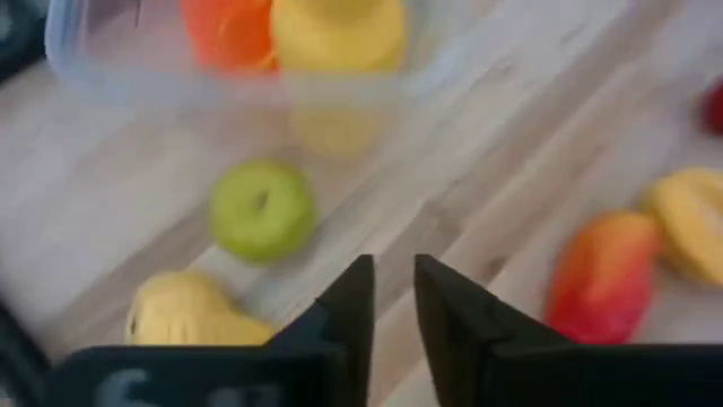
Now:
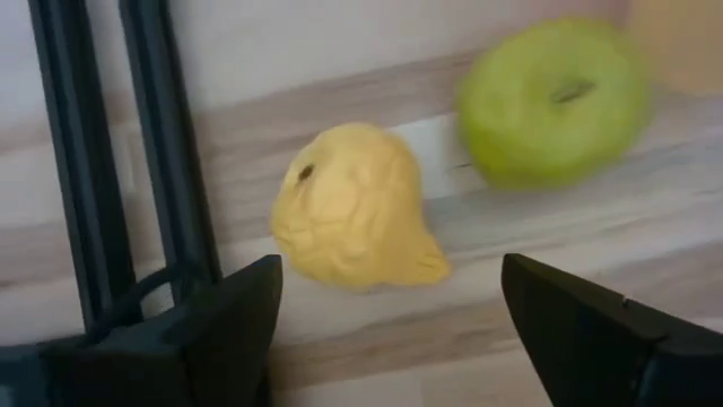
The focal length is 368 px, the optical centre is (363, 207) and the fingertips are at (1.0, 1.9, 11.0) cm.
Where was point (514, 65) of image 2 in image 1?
[224, 202]
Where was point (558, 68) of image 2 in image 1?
[246, 194]
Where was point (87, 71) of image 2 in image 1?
out of view
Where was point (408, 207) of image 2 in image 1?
[208, 308]
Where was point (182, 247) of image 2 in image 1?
out of view
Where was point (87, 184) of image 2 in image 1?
out of view
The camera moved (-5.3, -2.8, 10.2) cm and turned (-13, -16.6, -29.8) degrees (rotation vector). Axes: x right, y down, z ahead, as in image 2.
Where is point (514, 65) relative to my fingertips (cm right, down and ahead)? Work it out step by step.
Same point in image 1: (224, 202)
Lens distortion: small
Without the rotation = (224, 202) rotated by (13, 16.6, 29.8) degrees = (371, 81)
Shift in x = 371 − 514 = -143 px
Pixels from centre = 371 − 363 = 8 px
Depth = (focal length × move right − pixels from centre × move ahead) / shift = (368 × (-5.3) − 8 × 10.2) / (-143) = (-1950.4 − 81.6) / (-143) = -2032 / (-143) = 14.2 cm
Right of the camera = (x − centre x) × depth / focal length = (514 − 363) × 14.2 / 368 = 5.8 cm
Down from the camera = (y − centre y) × depth / focal length = (65 − 207) × 14.2 / 368 = -5.5 cm
Offset = (right, down, depth) − fingertips = (5.8, -5.5, 14.2) − (1.0, 1.9, 11.0) = (4.8, -7.4, 3.2) cm
Between the fingers? no
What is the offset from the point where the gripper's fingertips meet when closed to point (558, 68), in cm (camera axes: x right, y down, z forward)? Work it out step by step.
Same point in image 1: (246, 194)
Lens distortion: small
Without the rotation = (246, 194) rotated by (13, 16.6, 29.8) degrees = (393, 83)
Shift in x = 393 − 558 = -165 px
Pixels from centre = 393 − 363 = 30 px
Depth = (focal length × move right − pixels from centre × move ahead) / shift = (368 × (-5.3) − 30 × 10.2) / (-165) = (-1950.4 − 306) / (-165) = -2256.4 / (-165) = 13.7 cm
Right of the camera = (x − centre x) × depth / focal length = (558 − 363) × 13.7 / 368 = 7.3 cm
Down from the camera = (y − centre y) × depth / focal length = (68 − 207) × 13.7 / 368 = -5.2 cm
Offset = (right, down, depth) − fingertips = (7.3, -5.2, 13.7) − (1.0, 1.9, 11.0) = (6.3, -7.1, 2.7) cm
Between the fingers? no
